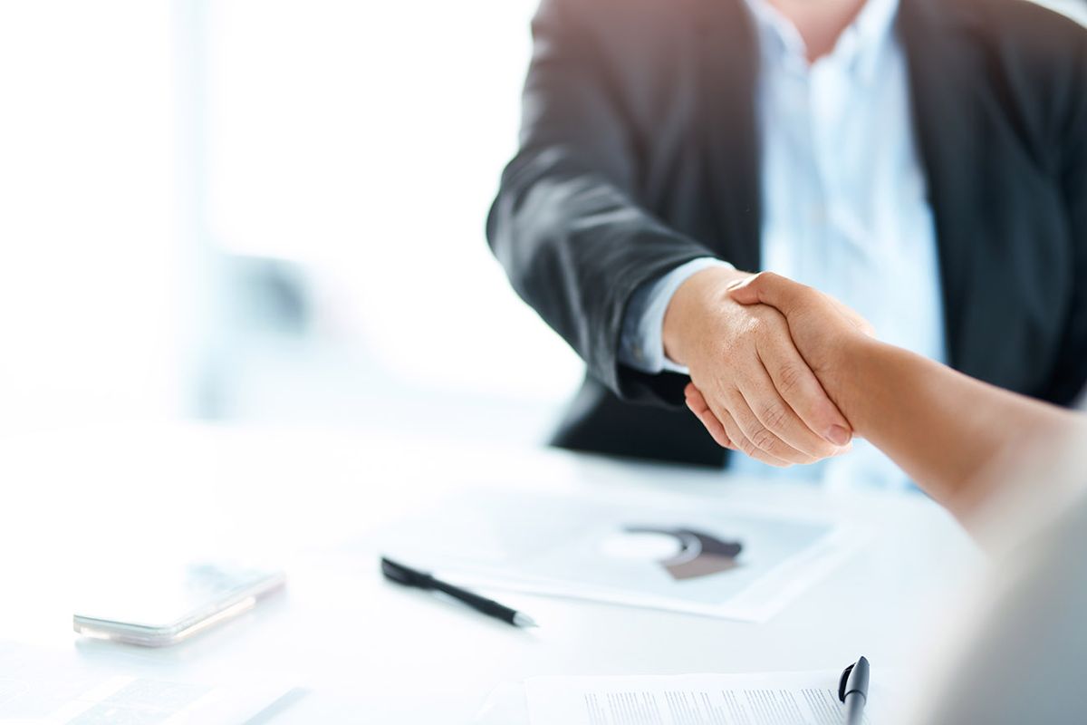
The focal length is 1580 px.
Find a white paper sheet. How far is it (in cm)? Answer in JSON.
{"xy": [625, 552], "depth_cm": 111.2}
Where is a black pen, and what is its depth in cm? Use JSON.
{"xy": [453, 593], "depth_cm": 101.3}
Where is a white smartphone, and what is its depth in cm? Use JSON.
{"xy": [173, 603], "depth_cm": 97.4}
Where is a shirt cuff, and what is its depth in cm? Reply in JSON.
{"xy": [652, 319], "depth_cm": 116.1}
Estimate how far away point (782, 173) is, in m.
1.53
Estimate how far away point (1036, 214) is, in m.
1.46
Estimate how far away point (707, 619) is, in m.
0.99
